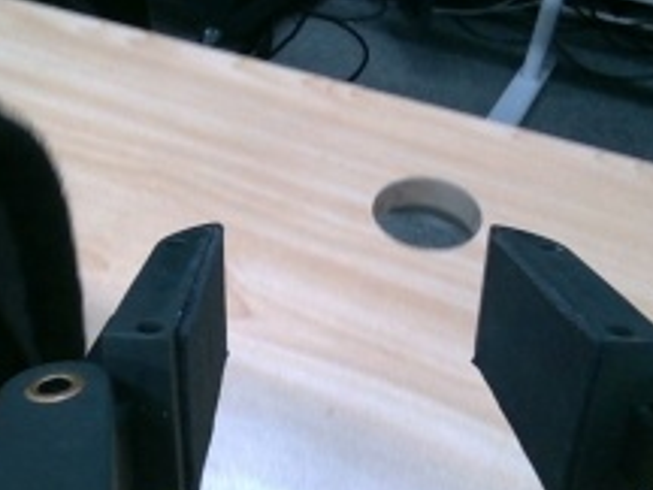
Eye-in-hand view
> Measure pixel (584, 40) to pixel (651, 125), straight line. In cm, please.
Looks like 38.0 centimeters.
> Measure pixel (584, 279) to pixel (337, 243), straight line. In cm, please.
Looks like 20.6 centimeters.
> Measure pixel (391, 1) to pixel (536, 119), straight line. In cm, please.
Looks like 64.2 centimeters.
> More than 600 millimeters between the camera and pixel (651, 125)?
Yes
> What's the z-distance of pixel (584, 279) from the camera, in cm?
Depth: 8.6 centimeters.
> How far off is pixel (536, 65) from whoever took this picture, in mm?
Roughly 1491 millimeters.
